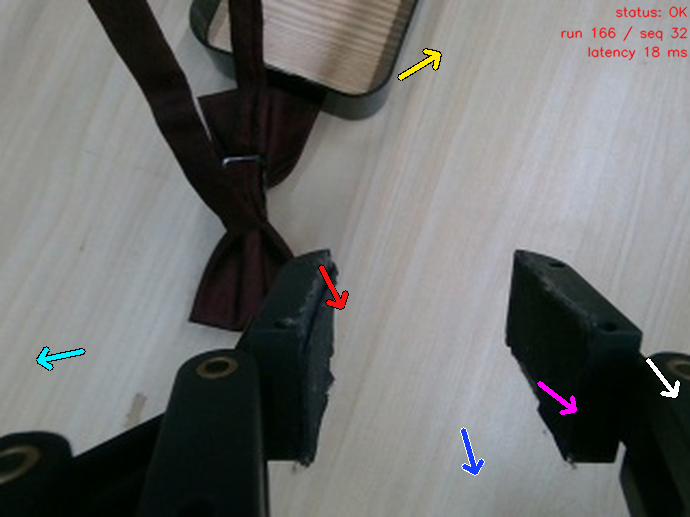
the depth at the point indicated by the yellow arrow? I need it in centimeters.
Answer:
24.8 cm
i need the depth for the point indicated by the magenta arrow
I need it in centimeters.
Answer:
7.2 cm
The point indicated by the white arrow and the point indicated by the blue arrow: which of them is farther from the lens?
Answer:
the point indicated by the blue arrow
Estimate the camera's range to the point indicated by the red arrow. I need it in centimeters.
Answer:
23.7 cm
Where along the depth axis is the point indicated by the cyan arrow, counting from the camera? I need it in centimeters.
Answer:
23.8 cm
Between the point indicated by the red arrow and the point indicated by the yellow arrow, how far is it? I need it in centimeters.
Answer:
14.4 cm
